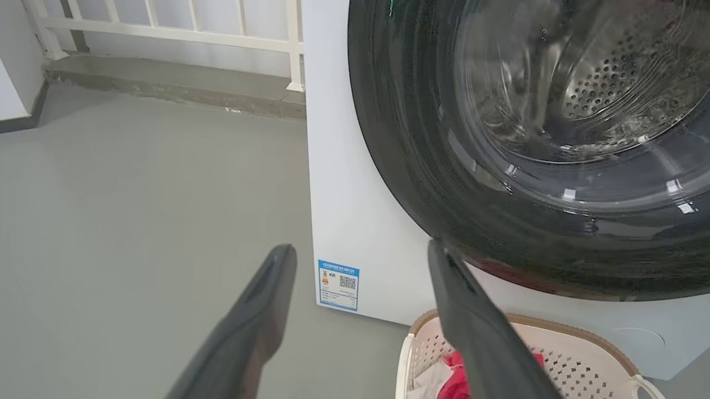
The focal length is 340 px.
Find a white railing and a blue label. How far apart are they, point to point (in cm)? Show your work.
White railing: pixel (176, 33), depth ~ 106.3 cm
Blue label: pixel (338, 283), depth ~ 52.2 cm
Gap in the image plane ~ 85.2 cm
Depth gap = 106.3 - 52.2 = 54.1 cm
Straight-line distance = sqrt(gap in the image plane**2 + depth gap**2) = sqrt(85.2**2 + 54.1**2) = 100.9 cm
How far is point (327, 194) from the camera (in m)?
0.429
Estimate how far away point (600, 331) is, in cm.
45.3
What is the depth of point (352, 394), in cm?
46.7
